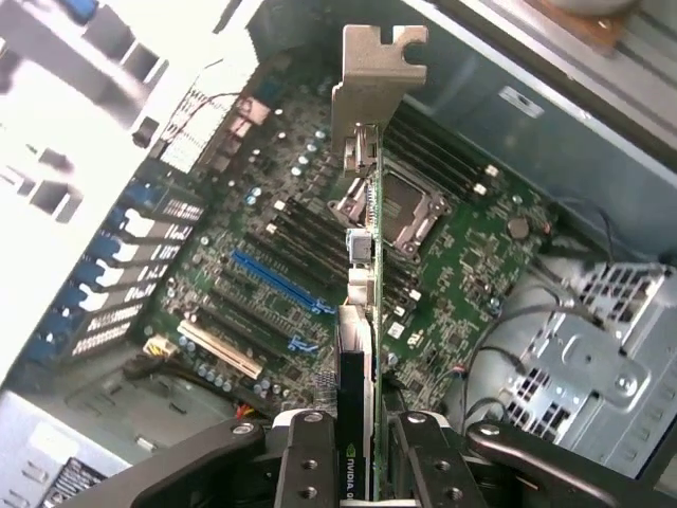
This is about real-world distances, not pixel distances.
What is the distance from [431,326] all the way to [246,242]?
19.1 cm

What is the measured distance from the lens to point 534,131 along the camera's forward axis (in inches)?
12.13

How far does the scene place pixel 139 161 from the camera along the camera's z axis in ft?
0.789

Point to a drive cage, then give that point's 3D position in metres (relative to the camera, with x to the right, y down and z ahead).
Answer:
(592,350), at (0.199, 0.072, 0.321)

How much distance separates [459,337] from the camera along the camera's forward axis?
0.399 metres

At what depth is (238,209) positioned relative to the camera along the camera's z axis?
391 mm

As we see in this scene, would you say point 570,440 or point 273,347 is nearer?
point 570,440

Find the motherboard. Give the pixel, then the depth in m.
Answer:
[465,243], 0.398 m

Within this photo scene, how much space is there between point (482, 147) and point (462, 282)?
127mm

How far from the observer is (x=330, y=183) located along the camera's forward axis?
0.393m

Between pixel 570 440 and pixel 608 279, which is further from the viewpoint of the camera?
pixel 608 279

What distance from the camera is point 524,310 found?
14.38 inches

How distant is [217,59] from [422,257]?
0.798 feet

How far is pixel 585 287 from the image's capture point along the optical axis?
16.04 inches

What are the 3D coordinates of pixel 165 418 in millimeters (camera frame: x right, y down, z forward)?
(-130, 121, 313)

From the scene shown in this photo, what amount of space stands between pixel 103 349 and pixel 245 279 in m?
0.132

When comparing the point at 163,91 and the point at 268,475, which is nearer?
the point at 268,475

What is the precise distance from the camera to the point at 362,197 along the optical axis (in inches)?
15.32

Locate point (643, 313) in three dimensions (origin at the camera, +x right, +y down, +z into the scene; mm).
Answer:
(242, 43, 325)

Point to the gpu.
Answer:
(365, 307)
